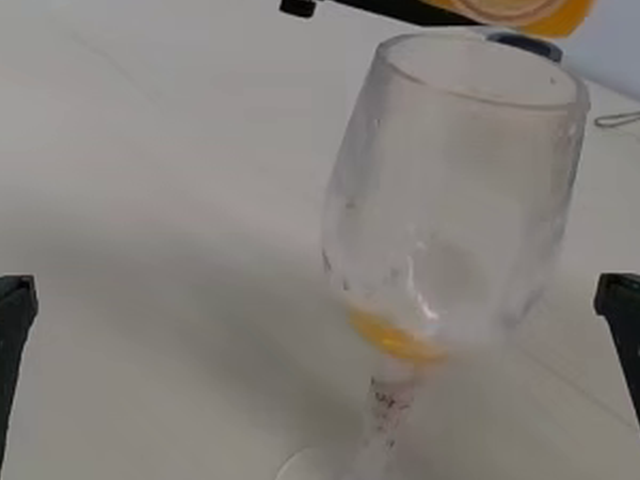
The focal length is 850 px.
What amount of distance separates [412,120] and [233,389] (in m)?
0.182

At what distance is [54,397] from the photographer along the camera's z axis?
0.337m

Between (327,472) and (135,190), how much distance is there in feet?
0.714

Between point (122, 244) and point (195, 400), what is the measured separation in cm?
11.6

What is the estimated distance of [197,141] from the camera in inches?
21.47

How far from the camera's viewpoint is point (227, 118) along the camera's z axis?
0.581 m

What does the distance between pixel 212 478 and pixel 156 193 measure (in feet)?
0.686

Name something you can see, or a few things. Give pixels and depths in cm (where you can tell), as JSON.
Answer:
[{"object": "little drink", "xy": [395, 336], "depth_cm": 24.9}, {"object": "upright glass", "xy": [449, 244]}]

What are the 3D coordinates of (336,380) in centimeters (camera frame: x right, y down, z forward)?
(0.6, 6.2, 37.8)

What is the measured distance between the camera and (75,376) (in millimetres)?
349

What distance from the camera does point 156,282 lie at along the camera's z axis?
1.354 ft

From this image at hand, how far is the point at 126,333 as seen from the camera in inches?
14.87

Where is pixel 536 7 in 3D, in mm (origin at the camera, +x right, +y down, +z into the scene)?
(56, -61, 228)

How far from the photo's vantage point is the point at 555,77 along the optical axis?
235mm

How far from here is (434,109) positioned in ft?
0.704
